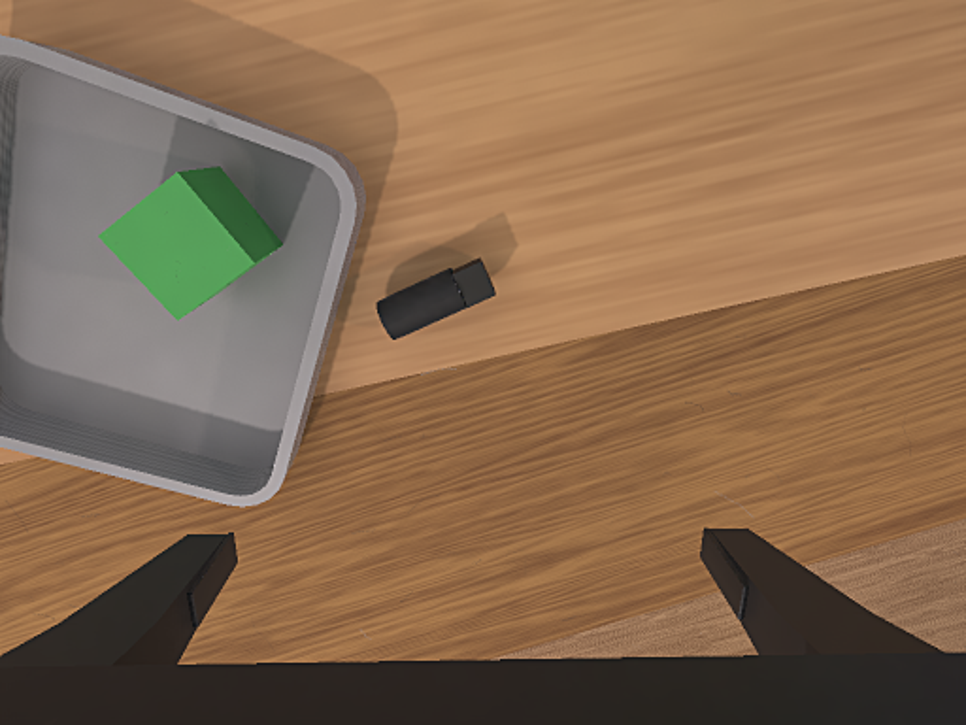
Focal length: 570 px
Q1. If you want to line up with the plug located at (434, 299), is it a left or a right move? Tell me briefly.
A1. From what I can see, left.

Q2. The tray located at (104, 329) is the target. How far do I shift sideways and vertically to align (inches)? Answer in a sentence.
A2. Move 6.1 inches left and 0.1 inches up.

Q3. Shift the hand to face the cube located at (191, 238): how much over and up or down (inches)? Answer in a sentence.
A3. It needs 3.8 inches left and 1.8 inches up.

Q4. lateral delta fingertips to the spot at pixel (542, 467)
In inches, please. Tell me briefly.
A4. Something like 1.4 inches right.

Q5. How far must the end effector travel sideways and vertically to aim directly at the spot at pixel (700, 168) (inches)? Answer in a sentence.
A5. Adjust 3.7 inches right and 2.7 inches up.

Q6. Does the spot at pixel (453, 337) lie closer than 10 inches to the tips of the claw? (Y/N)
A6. Y

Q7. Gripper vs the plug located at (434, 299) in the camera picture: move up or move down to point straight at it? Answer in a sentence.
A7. Shift up.

